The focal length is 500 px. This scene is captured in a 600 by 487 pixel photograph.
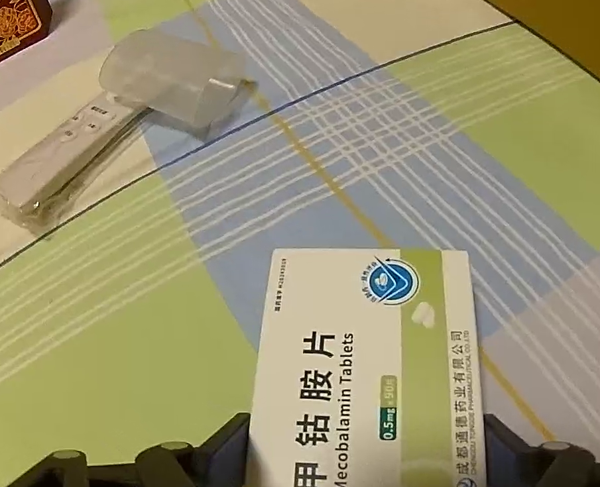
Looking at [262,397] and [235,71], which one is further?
[235,71]

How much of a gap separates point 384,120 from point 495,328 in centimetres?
13.1

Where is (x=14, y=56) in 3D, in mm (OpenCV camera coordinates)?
(-282, -187, 401)

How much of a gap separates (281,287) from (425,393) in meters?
0.059

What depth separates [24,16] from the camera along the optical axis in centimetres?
37.9

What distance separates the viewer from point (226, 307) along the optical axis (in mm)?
204

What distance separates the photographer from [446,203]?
21.8 centimetres

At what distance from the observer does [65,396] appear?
7.52 inches

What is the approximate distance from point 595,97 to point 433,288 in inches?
7.68

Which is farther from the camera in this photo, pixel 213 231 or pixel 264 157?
pixel 264 157

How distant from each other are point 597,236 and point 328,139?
0.464ft

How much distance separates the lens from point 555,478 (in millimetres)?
75

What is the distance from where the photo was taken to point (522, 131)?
24.1 centimetres

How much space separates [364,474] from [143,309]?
127mm

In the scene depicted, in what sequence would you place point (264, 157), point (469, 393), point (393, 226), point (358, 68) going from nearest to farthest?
point (469, 393) → point (393, 226) → point (264, 157) → point (358, 68)

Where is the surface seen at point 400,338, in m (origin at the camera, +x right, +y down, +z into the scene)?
(0.030, 0.029, 0.147)

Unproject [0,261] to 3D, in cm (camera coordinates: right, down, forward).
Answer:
(-17.2, 0.5, 24.6)

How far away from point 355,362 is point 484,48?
0.242 meters

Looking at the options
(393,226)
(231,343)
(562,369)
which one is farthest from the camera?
(393,226)

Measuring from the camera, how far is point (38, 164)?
0.842 ft

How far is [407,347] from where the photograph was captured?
0.476 feet

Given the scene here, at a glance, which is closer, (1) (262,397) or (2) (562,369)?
(1) (262,397)

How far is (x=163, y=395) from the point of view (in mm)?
184
